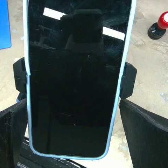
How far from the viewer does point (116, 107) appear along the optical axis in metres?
0.13

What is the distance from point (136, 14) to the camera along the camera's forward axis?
1.439 feet

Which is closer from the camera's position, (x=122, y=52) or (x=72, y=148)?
(x=122, y=52)

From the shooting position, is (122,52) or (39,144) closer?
(122,52)

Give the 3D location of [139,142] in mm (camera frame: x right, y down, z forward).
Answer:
(39, 41, 106)

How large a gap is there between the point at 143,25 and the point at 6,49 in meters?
0.40

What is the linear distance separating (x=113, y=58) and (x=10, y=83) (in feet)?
1.25

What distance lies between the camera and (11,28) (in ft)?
1.45

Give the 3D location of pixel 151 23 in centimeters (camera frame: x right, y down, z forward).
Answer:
(18.7, -16.7, 43.3)

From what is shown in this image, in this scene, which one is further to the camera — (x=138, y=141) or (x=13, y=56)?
(x=13, y=56)

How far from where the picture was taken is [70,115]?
0.13m

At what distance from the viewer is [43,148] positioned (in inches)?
5.42

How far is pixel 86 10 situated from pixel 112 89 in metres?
0.06

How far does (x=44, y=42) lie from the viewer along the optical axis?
109 mm

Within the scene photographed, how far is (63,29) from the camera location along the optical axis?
10.7cm

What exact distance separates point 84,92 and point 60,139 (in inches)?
1.96

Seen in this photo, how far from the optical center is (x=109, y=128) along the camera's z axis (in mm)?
133

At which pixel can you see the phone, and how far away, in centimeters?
(77, 77), 11.9 centimeters
